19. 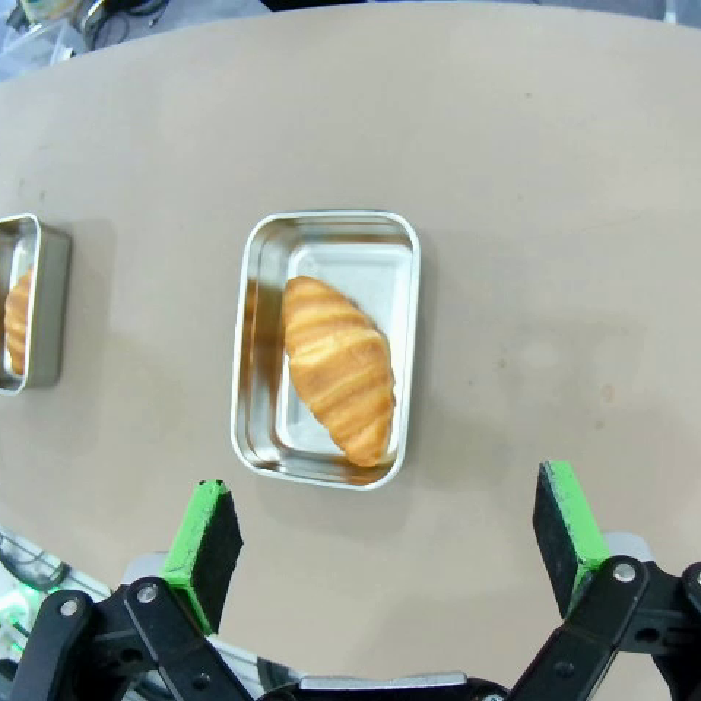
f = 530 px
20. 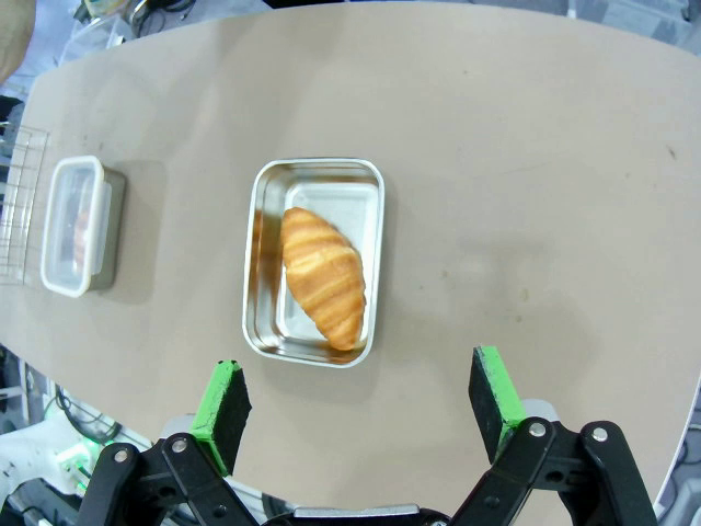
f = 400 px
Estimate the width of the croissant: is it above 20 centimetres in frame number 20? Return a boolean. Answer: false
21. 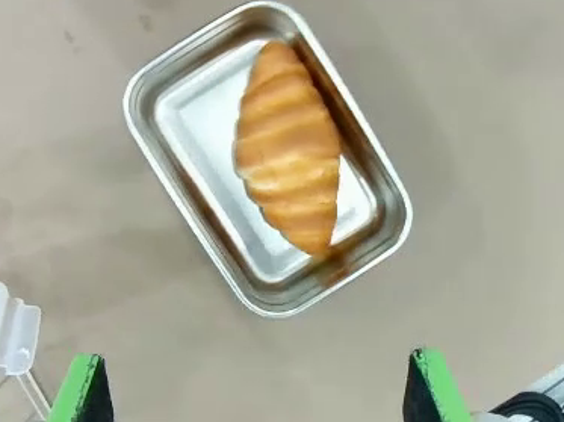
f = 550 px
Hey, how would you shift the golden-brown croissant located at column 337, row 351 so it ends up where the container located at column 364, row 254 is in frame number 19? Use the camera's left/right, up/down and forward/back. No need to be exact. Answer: right by 2 centimetres, up by 7 centimetres and forward by 4 centimetres
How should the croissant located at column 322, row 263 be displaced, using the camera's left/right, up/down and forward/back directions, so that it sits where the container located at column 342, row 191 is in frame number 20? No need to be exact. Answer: right by 2 centimetres, up by 7 centimetres and forward by 4 centimetres
